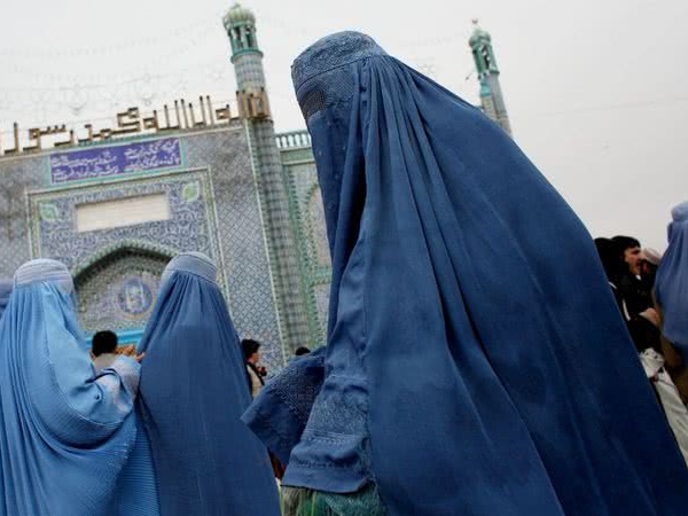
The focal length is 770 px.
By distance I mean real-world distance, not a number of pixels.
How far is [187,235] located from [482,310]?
381 inches

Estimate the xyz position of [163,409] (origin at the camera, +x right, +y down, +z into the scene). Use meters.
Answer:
(-0.48, 0.41, 2.04)

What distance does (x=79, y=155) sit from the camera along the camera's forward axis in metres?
10.4

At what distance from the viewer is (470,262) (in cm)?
84

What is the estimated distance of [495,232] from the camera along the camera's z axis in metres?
0.85

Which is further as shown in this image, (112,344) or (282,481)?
(112,344)

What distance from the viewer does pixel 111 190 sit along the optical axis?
10326mm

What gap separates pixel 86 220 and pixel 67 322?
8.63 metres

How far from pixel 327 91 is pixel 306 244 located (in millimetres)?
9588

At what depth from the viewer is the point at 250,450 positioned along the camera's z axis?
2168mm

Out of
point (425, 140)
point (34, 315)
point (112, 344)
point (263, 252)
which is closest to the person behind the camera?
point (425, 140)

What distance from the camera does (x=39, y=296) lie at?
2086 millimetres

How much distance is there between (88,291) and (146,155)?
2.01 m

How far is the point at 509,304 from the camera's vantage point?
0.82 meters

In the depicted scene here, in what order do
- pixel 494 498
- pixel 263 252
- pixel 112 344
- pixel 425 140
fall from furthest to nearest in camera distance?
pixel 263 252
pixel 112 344
pixel 425 140
pixel 494 498

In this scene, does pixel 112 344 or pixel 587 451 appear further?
pixel 112 344

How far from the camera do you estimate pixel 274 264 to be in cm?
1012

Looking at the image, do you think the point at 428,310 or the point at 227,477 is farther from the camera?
the point at 227,477

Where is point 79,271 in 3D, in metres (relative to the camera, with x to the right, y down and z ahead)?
(-3.48, 0.17, 10.01)

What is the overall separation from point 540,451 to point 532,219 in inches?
10.0

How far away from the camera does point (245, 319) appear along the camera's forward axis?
32.5ft

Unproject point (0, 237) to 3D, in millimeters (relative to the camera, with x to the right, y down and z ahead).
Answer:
(-4499, -263, 9942)

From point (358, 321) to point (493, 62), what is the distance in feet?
39.3
